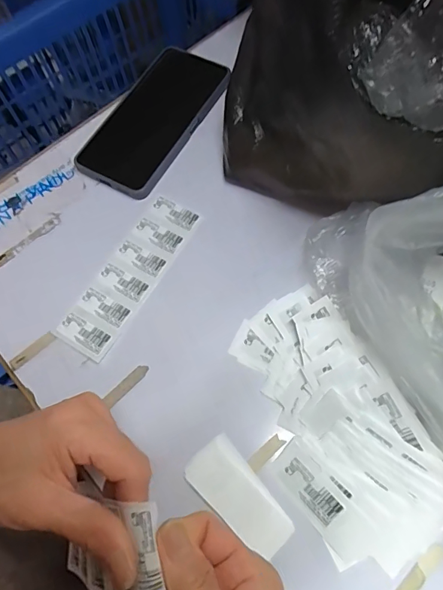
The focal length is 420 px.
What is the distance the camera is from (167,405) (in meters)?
0.315

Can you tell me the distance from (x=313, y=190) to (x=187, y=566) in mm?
259

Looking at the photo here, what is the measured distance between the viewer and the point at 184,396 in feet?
1.042

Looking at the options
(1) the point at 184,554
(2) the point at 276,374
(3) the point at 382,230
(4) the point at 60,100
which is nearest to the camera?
(1) the point at 184,554

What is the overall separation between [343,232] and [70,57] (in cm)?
96.4

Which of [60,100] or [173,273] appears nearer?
[173,273]

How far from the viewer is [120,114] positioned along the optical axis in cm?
41.8

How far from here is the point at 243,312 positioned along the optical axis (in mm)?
334

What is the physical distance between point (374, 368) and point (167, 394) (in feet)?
0.489

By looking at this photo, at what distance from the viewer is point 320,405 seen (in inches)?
11.64

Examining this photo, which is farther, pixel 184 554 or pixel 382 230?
pixel 382 230

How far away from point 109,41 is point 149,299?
934 mm

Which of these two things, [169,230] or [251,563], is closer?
[251,563]

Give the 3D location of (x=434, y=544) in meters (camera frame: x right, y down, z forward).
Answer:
(0.136, 0.160, 0.272)

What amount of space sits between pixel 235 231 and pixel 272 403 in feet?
0.467

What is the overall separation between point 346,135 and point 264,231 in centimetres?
10.7

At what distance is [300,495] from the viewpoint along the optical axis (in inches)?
11.24

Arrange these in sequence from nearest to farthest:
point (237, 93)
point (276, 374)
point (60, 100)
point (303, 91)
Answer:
point (303, 91) < point (276, 374) < point (237, 93) < point (60, 100)

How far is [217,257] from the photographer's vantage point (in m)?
0.353

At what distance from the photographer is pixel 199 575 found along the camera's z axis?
19.6cm

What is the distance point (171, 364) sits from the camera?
328 millimetres

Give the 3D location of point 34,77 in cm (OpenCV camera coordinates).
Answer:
(-45.5, -52.9, 103.2)

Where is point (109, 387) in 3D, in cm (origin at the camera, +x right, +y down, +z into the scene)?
(-8.4, 7.0, 32.1)
